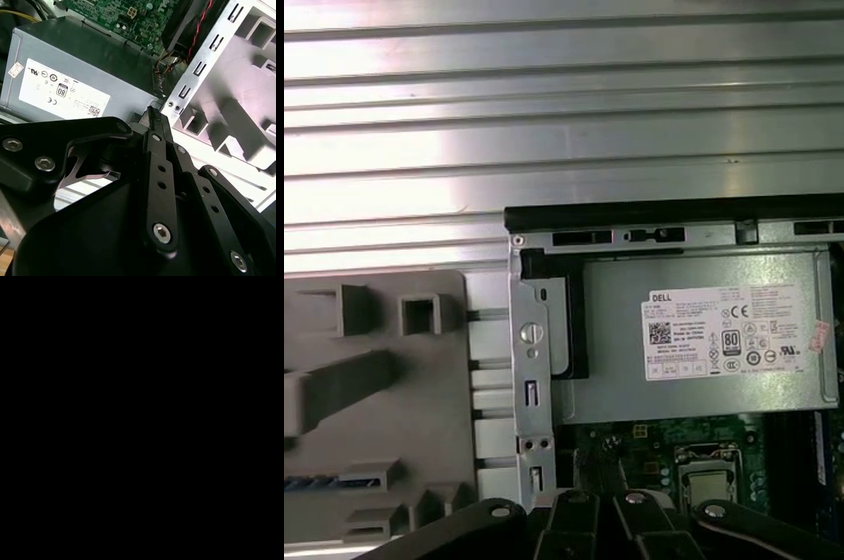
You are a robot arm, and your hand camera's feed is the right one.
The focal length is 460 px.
In the real scene, the grey holder tray located at (429, 408) and pixel (419, 482) are separated by 5.8 cm, point to point.
The distance of pixel (672, 24) from pixel (663, 429) is about 33.1 cm.
The estimated depth of the grey holder tray located at (429, 408) from the camera is 36.6 cm.
Depth-wise, pixel (419, 482) exceeds pixel (542, 230) by 15.2 cm.
